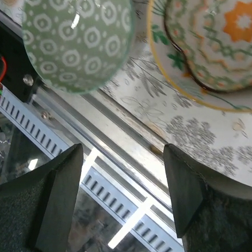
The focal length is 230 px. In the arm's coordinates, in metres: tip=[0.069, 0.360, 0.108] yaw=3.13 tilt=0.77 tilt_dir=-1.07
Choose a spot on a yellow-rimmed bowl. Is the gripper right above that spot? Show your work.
Yellow-rimmed bowl: at (238, 38)
Going straight down, the gripper lands at: (166, 119)
Offset right in the picture ≈ 0.062 m
Offset up in the picture ≈ 0.075 m
Picture right, in the arm's axes = (cos(yaw), sin(yaw)) = (cos(3.13), sin(3.13)) = (-1.000, 0.012)
Picture up, in the arm's axes = (-sin(yaw), cos(yaw)) = (-0.012, -1.000)
Move = offset right × picture right + offset up × picture up = 0.062 × (-1.000, 0.012) + 0.075 × (-0.012, -1.000) = (-0.063, -0.074) m
Goal = tip + move = (0.069, 0.360) + (-0.063, -0.074) = (0.006, 0.286) m
Length of the move = √((-0.063)² + (-0.074)²) = 0.097 m
Lined up (within 0.02 m)? 0.097 ≥ 0.02, so no
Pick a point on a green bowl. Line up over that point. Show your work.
Green bowl: at (76, 32)
Going straight down, the gripper lands at: (166, 119)
Offset right in the picture ≈ -0.090 m
Offset up in the picture ≈ 0.090 m
Picture right, in the arm's axes = (cos(yaw), sin(yaw)) = (cos(3.13), sin(3.13)) = (-1.000, 0.012)
Picture up, in the arm's axes = (-sin(yaw), cos(yaw)) = (-0.012, -1.000)
Move = offset right × picture right + offset up × picture up = -0.090 × (-1.000, 0.012) + 0.090 × (-0.012, -1.000) = (0.089, -0.091) m
Goal = tip + move = (0.069, 0.360) + (0.089, -0.091) = (0.158, 0.269) m
Length of the move = √(0.089² + (-0.091)²) = 0.127 m
Lined up to begin with (within 0.02 m)? 0.127 ≥ 0.02, so no
